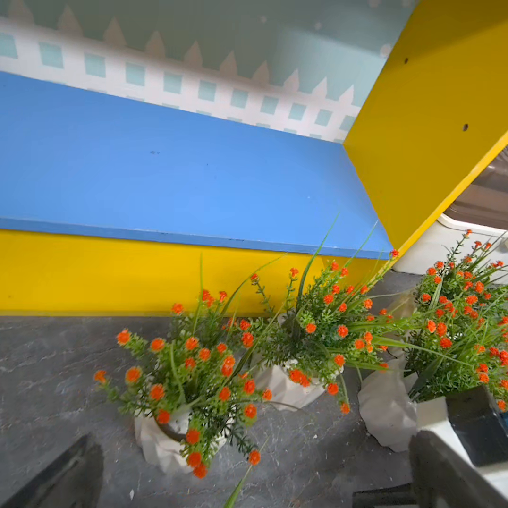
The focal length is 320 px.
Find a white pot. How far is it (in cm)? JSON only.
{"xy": [386, 406], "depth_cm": 35.3}
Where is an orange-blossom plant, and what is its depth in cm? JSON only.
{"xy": [185, 374], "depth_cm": 20.1}
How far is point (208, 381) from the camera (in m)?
0.211
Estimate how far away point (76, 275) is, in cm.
37.6
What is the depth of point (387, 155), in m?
0.382
